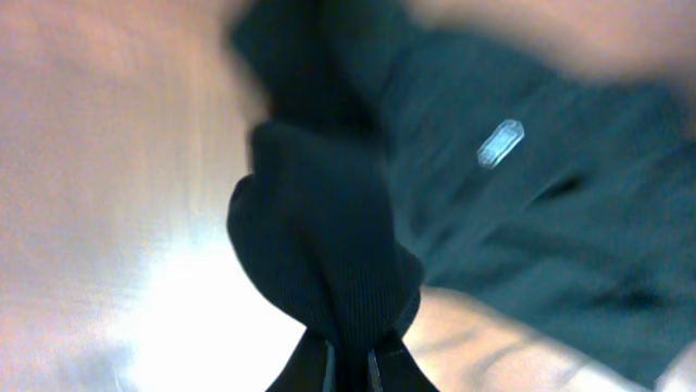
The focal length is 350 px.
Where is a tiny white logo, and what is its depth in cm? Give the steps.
Location: (506, 137)
Opposite edges: (480, 164), (520, 122)
Apparent size = √((520 − 480)² + (164 − 122)²) = 58 px
Actual size ≈ 5.3 cm
Depth = focal length × actual size ÷ apparent size = 350 × 5.3 ÷ 58 = 32.0 cm
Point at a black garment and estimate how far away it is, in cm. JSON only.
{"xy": [555, 234], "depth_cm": 32.5}
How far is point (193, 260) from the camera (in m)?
0.263
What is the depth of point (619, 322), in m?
0.341
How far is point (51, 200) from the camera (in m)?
0.241
